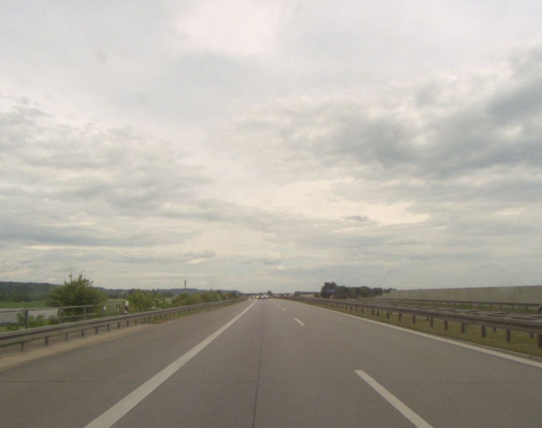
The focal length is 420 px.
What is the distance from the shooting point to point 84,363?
10.3 m

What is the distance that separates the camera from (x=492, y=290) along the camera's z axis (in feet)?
144

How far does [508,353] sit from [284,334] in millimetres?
8144

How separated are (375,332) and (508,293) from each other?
3160 cm

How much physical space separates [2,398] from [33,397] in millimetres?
518

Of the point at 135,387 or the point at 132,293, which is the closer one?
the point at 135,387

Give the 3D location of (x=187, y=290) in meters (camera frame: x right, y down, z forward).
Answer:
(-10.91, 9.96, 53.86)

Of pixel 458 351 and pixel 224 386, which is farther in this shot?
pixel 458 351

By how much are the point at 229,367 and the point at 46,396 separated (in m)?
3.68

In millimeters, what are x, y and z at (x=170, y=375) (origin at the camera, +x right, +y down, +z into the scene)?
(-2109, 3352, 8386)

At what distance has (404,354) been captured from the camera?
1027 centimetres

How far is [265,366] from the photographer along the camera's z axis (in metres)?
9.03

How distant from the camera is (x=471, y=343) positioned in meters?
11.6

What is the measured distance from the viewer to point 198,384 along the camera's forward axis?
24.0ft

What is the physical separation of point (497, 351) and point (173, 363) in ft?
26.1

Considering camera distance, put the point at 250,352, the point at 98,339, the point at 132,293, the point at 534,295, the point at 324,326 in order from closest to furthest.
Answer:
the point at 250,352
the point at 98,339
the point at 324,326
the point at 534,295
the point at 132,293

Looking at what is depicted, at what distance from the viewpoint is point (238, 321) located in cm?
2388

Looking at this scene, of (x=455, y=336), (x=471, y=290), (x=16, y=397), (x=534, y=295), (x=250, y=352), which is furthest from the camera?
(x=471, y=290)

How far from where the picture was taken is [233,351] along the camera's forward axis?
38.5 ft

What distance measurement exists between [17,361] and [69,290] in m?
14.0

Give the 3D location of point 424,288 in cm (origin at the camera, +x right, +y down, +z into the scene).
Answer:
(2266, 1110, 6239)

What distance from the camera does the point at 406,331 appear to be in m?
15.7

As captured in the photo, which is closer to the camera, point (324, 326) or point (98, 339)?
point (98, 339)
